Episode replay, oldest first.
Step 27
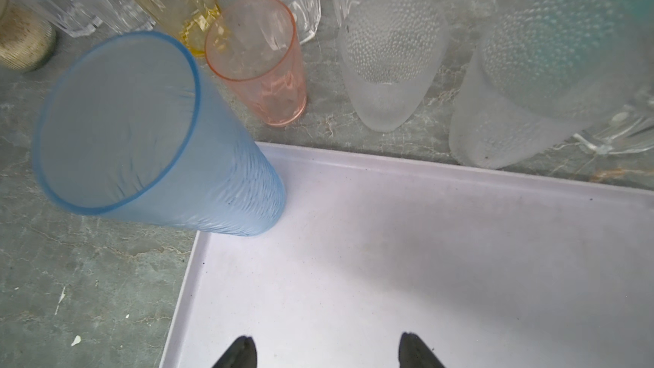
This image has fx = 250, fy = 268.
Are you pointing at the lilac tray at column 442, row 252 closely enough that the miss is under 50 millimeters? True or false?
false
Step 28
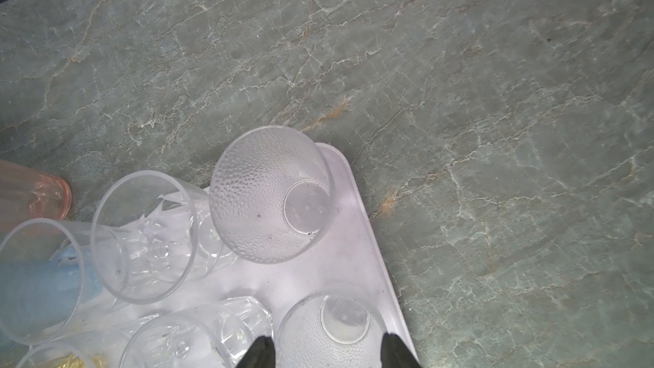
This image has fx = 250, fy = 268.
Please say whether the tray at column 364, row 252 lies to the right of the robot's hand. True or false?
true
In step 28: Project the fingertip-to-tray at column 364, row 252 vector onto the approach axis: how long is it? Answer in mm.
about 125 millimeters
